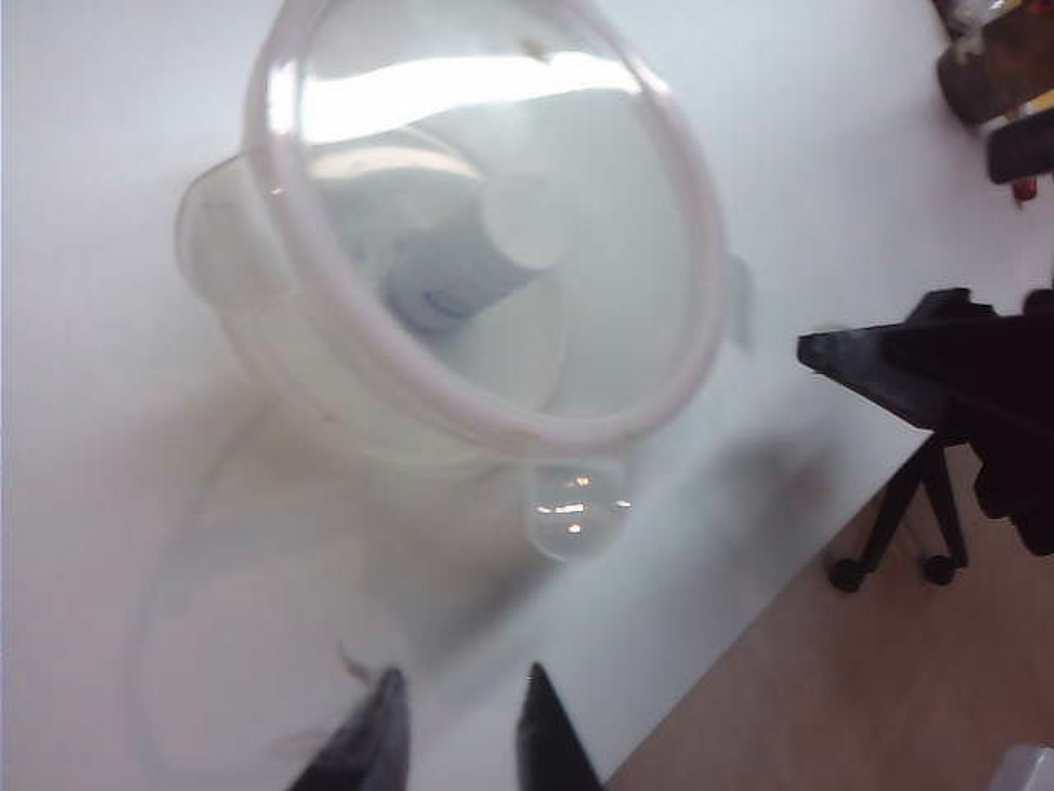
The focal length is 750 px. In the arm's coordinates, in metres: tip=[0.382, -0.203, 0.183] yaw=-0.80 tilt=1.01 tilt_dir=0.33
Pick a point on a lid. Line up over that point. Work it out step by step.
Lid: at (485, 188)
Going straight down, the gripper lands at: (205, 682)
Offset right in the image ~ 0.038 m
Offset up in the image ~ 0.136 m
Image right, in the arm's axes = (cos(yaw), sin(yaw)) = (cos(-0.80), sin(-0.80)) = (0.697, -0.717)
Image up, in the arm's axes = (-sin(yaw), cos(yaw)) = (0.717, 0.697)
Move = offset right * image right + offset up * image up = 0.038 * (0.697, -0.717) + 0.136 * (0.717, 0.697) = (0.124, 0.068) m
Goal = tip + move = (0.382, -0.203) + (0.124, 0.068) = (0.506, -0.135) m
Length of the move = sqrt(0.124**2 + 0.068**2) = 0.141 m
Already lined up (within 0.02 m)? 0.141 >= 0.02, so no
